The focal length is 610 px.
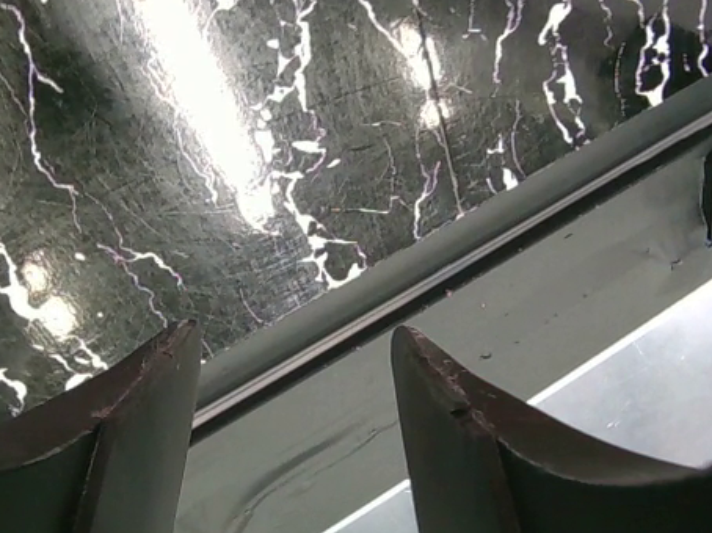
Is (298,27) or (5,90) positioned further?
(298,27)

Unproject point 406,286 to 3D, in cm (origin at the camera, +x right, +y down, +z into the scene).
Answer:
(2.8, 1.1, 34.3)

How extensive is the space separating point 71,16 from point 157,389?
17.1cm

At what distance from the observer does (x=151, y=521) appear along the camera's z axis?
0.330 ft

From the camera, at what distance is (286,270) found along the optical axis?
11.82 inches

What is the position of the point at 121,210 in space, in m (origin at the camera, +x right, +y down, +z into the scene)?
(-0.099, -0.023, 0.250)

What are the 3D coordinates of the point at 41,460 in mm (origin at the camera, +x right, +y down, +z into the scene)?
(-34, 21, 63)

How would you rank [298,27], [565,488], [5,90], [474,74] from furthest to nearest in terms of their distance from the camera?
[474,74] > [298,27] > [5,90] > [565,488]

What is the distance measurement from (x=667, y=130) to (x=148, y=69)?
315mm

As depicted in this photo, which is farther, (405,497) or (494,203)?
(405,497)

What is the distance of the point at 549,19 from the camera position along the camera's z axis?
308mm

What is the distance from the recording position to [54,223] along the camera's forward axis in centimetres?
23.9

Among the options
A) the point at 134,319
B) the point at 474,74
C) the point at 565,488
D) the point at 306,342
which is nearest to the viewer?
the point at 565,488

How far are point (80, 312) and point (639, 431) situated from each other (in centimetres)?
44.8

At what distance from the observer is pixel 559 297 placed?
0.40 meters

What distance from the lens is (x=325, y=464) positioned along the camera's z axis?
1.204 ft

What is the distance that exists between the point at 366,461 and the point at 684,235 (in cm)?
26.1

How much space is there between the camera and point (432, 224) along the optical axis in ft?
1.08

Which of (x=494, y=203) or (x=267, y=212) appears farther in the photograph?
(x=494, y=203)

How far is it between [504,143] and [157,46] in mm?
185

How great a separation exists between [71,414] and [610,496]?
70 millimetres

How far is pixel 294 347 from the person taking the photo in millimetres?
323

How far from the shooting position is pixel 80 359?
270 mm
